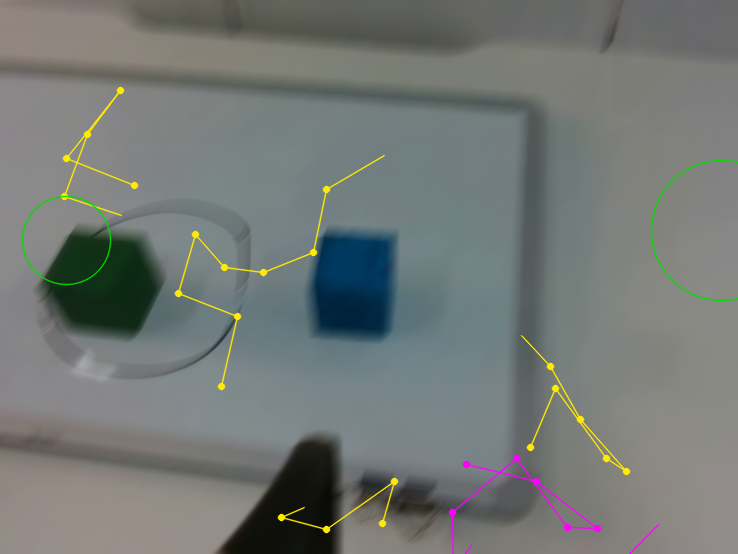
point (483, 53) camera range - 70cm
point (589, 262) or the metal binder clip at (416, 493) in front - the metal binder clip at (416, 493)
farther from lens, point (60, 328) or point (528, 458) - point (60, 328)
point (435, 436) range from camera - 42cm
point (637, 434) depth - 42cm
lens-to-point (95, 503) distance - 40cm
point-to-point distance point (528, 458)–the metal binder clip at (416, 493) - 7cm
